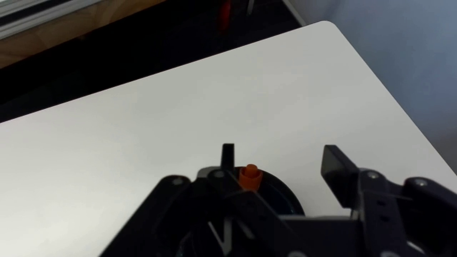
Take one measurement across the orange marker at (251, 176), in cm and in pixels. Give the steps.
Real size: about 1.8 cm
Opposite edges: (239, 175), (261, 178)
Size in pixels = sqrt((261 - 239)^2 + (178 - 175)^2) = 22 px
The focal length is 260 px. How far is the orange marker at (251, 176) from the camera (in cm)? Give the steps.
Distance from the camera = focal length * real size / size in pixels = 260 * 1.8 / 22 = 21.3 cm
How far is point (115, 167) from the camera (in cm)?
30.0
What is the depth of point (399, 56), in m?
1.047
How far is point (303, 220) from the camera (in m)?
0.095
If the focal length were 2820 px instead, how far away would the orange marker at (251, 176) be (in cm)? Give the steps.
Distance from the camera = focal length * real size / size in pixels = 2820 * 1.8 / 22 = 230.7 cm
